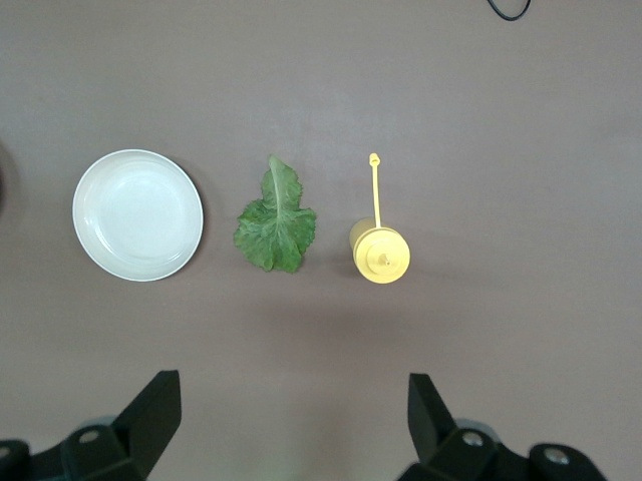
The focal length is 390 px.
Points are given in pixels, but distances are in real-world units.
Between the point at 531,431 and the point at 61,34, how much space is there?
962 millimetres

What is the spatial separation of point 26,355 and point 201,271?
1.098 feet

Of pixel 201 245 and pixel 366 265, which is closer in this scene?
pixel 366 265

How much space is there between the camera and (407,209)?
0.592 m

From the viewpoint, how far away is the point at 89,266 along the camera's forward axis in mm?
616

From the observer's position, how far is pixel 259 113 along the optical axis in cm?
57.7

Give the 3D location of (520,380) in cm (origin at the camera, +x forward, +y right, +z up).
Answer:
(62.6, 31.9, -22.5)

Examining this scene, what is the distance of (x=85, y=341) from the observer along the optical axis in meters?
0.634

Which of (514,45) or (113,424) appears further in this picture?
(514,45)

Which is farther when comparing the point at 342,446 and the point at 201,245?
the point at 342,446

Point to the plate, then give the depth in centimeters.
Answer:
[136,212], 59.7 centimeters

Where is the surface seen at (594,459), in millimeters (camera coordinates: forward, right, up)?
(642, 452, -363)

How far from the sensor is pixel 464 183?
584 mm

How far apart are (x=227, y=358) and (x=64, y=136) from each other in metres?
0.427

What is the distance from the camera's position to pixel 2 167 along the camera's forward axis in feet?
1.959

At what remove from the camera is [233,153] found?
1.923 ft

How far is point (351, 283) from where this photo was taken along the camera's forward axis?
610mm

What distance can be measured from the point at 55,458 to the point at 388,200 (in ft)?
1.743
